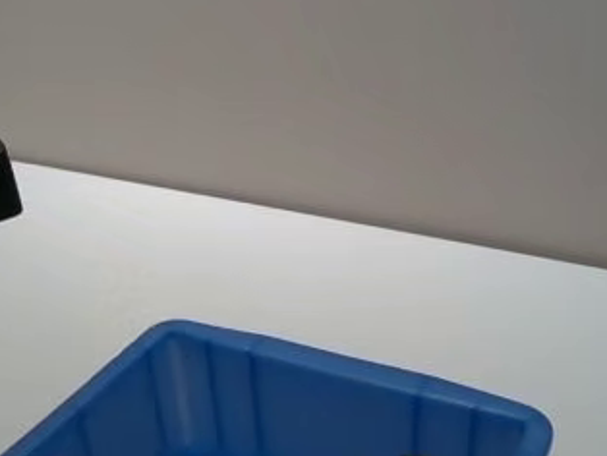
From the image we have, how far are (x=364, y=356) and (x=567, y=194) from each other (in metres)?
0.184

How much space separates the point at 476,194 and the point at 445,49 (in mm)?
102

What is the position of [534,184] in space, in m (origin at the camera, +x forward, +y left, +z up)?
(0.518, -0.153, 0.028)

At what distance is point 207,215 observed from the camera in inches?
24.16

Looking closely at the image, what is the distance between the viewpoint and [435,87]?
523mm

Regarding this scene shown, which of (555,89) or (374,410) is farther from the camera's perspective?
(555,89)

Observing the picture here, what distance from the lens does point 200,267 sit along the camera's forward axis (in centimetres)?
53.6

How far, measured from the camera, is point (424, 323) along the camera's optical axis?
46.2 centimetres

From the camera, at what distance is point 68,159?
0.719 m

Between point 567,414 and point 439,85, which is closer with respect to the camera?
point 567,414

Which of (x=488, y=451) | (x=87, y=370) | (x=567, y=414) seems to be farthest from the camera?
(x=87, y=370)

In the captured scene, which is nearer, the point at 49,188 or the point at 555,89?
the point at 555,89

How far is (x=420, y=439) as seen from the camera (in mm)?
300

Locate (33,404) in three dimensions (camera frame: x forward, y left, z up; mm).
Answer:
(410, 150, -98)

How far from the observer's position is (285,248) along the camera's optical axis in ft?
1.827

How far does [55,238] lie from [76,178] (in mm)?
119

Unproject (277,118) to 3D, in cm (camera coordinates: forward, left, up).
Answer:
(59.2, 2.0, 8.3)

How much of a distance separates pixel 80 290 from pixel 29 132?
27.4cm

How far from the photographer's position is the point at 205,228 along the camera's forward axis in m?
0.592

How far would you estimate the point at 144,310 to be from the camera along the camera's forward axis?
490 mm

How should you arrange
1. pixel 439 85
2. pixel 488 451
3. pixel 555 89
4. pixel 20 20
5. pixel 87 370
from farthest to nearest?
pixel 20 20
pixel 439 85
pixel 555 89
pixel 87 370
pixel 488 451

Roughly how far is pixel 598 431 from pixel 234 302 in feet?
0.761

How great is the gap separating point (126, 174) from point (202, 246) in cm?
16.4
